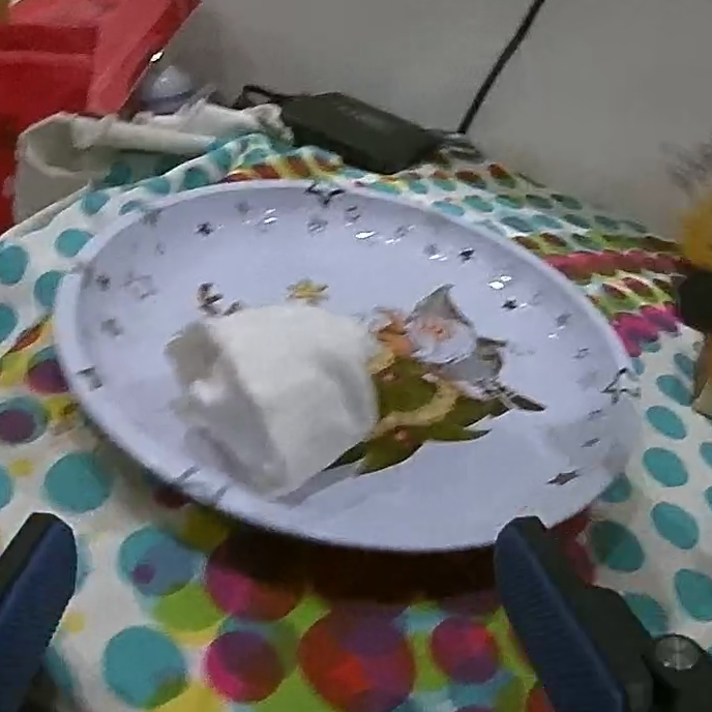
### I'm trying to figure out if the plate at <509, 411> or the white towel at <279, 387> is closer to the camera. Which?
the white towel

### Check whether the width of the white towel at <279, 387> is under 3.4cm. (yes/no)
no

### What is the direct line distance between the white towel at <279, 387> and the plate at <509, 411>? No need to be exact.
12cm

